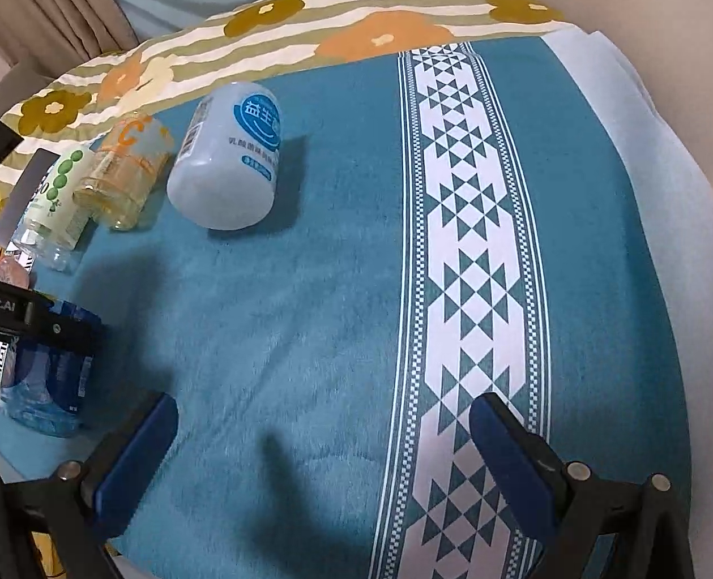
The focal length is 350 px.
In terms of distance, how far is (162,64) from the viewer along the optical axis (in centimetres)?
77.0

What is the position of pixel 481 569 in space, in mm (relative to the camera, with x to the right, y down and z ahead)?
(57, 117, 105)

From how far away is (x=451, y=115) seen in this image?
0.684ft

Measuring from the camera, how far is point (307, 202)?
0.201m

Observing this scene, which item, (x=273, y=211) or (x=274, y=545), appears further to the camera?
(x=273, y=211)

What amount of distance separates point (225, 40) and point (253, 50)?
0.557 ft

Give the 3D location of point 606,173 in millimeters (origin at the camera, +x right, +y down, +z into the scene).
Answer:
(154, -70, 163)

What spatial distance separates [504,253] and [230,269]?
150mm

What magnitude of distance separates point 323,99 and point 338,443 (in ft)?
0.784

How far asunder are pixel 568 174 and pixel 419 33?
1.976ft

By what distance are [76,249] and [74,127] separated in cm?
99.4

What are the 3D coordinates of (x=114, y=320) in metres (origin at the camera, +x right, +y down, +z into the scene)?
(-0.166, 0.021, 0.198)

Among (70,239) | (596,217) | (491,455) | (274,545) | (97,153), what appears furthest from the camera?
(70,239)

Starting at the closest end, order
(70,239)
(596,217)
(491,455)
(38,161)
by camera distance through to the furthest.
(491,455) < (596,217) < (70,239) < (38,161)

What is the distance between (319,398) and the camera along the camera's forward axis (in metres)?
0.154

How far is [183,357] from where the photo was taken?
17.6 centimetres

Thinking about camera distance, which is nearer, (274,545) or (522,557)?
(522,557)

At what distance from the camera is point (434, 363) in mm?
149

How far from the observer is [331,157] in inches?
8.39

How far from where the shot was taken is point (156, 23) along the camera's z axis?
1.033m

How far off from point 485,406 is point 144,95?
1066mm

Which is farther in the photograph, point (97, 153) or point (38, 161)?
point (38, 161)

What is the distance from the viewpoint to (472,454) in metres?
0.129
